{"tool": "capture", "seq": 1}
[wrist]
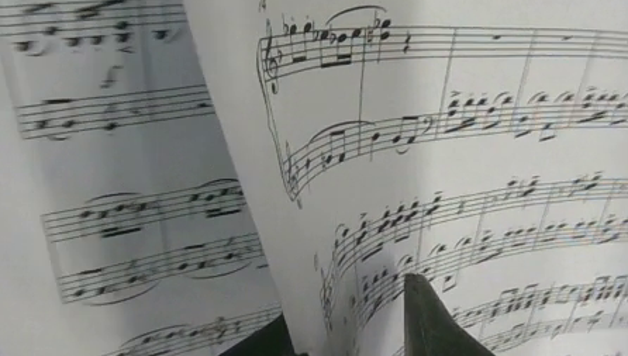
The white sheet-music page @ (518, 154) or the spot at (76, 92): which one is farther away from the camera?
the white sheet-music page @ (518, 154)

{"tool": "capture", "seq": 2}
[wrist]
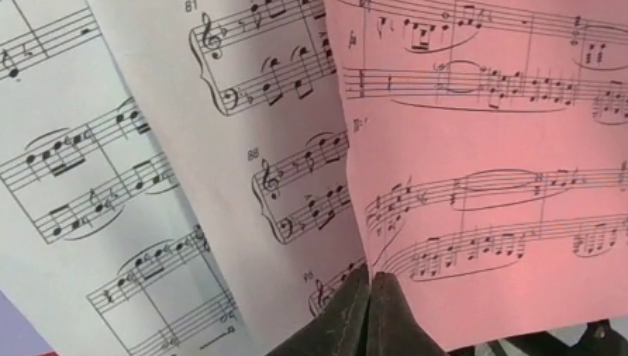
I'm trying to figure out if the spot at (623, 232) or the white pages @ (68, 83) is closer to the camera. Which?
the white pages @ (68, 83)

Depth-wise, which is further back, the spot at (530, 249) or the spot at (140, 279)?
the spot at (530, 249)

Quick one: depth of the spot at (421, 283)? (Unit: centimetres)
20.4 cm

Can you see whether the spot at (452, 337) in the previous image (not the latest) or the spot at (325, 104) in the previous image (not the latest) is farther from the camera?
the spot at (325, 104) in the previous image (not the latest)

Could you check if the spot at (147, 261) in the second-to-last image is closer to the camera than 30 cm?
yes

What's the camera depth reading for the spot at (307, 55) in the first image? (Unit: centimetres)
11.8 cm

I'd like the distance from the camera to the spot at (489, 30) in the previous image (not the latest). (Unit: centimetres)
13.2 cm

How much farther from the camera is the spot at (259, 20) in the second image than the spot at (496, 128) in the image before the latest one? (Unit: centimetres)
2.6 cm

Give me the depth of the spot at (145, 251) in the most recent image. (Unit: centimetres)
18.2 cm

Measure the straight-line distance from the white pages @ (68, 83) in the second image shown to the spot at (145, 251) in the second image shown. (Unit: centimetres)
5.1 cm

